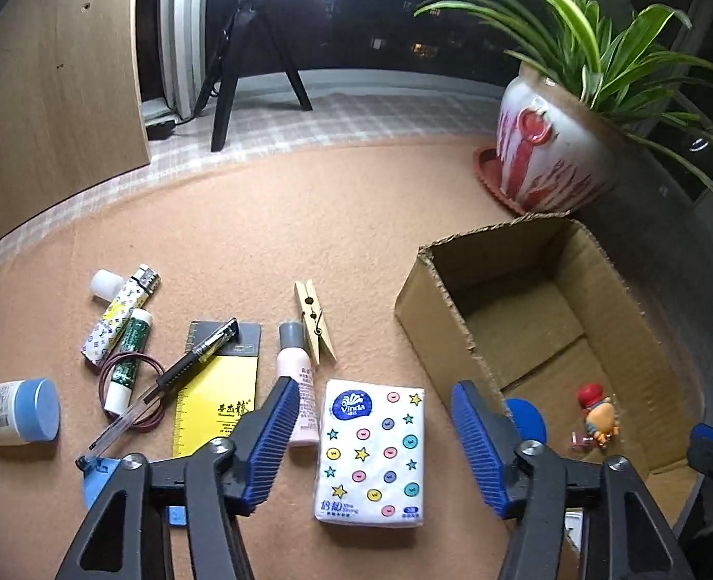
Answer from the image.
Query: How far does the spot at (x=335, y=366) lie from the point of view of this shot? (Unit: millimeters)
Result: Maybe 187 mm.
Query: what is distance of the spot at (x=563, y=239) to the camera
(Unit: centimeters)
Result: Approximately 22 cm.
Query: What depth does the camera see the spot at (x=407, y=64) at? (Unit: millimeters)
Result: Somewhere near 430 mm.
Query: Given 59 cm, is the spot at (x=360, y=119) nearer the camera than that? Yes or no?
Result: Yes.
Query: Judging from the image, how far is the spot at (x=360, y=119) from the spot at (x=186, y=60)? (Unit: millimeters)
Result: ~243 mm
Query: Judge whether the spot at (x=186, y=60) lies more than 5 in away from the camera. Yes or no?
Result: Yes.
